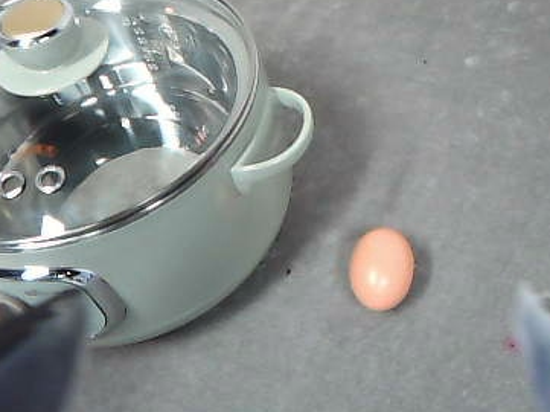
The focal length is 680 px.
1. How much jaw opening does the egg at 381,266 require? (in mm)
roughly 41 millimeters
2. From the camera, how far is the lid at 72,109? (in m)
roughly 0.504 meters
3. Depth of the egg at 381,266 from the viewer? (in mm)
roughly 438 millimeters
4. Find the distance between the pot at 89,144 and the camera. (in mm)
roughly 524 millimeters
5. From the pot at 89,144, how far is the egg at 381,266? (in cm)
roughly 24.5 centimeters
